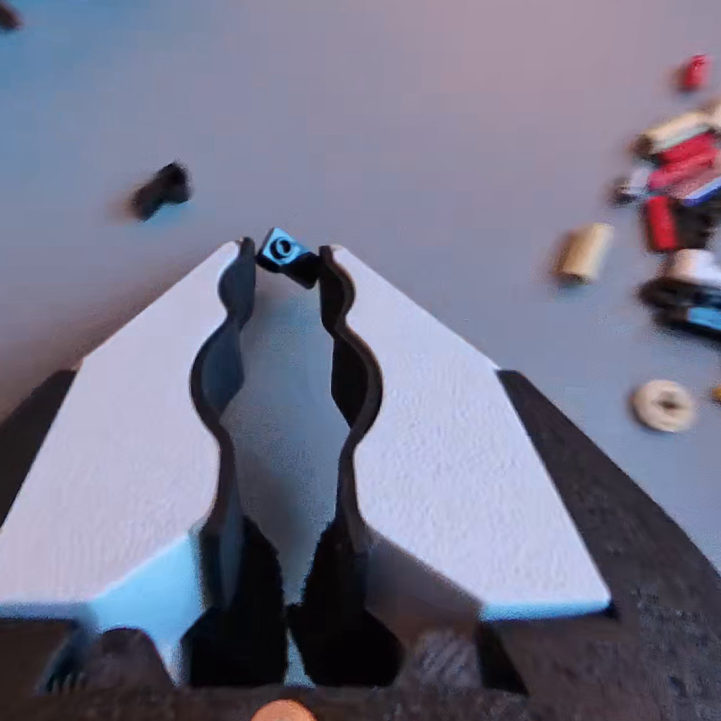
### Please tell me the depth of the surface at (158, 707) as seen from the camera. Report lengths in centimeters.
about 5.2 centimetres

### How much extra distance from the camera does the surface at (259, 285) have compared with the surface at (573, 456) (centimeters)?
about 7.6 centimetres

### Out of the surface at (52, 355) and the surface at (31, 596), which one is the farther away?
the surface at (52, 355)

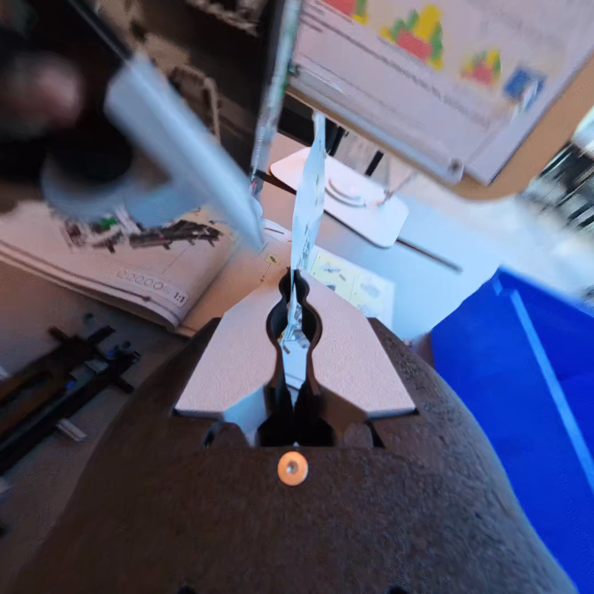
### Please tell me the depth of the surface at (53, 551) as seen from the camera. Report lengths in centimeters.
about 4.3 centimetres

### How much extra distance from the camera does the surface at (396, 3) have compared with the surface at (283, 444) (centimeters)?
about 6.3 centimetres

### Out of the surface at (16, 389) and the surface at (169, 366), which one is the farther away?
the surface at (16, 389)

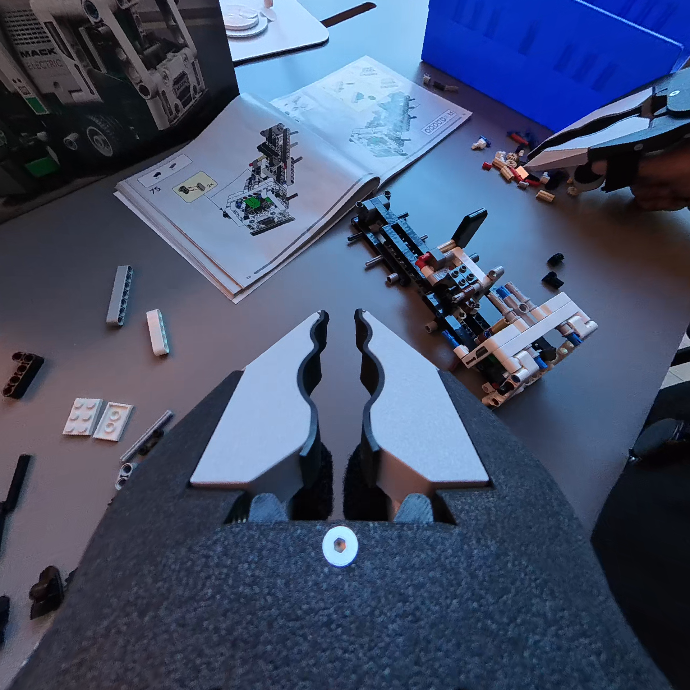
### Please tell me the depth of the surface at (287, 103) as seen from the camera. Report lengths in centimeters.
about 34.5 centimetres

### Out of the surface at (336, 485) and the surface at (95, 148), which one is the farther away?
the surface at (95, 148)

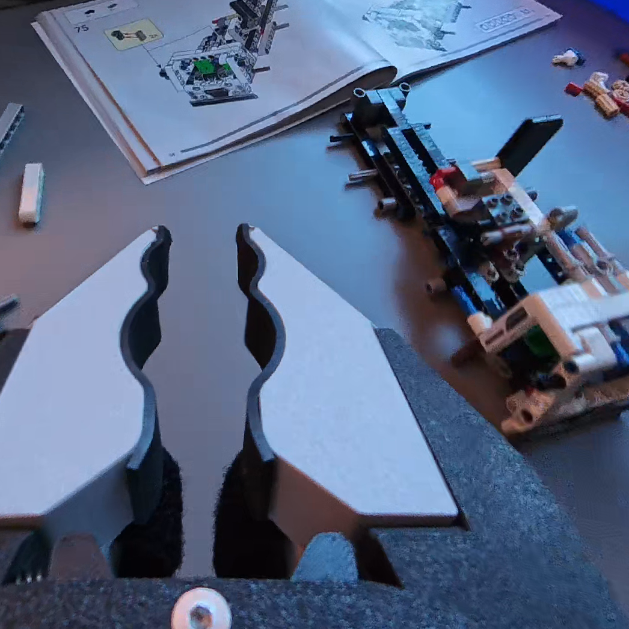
### Please tell me the depth of the surface at (226, 476) as seen from the camera. Report lengths in centimeters.
about 19.8 centimetres

### Out of the surface at (555, 271) and the surface at (121, 390), which one is the farther away?
the surface at (555, 271)

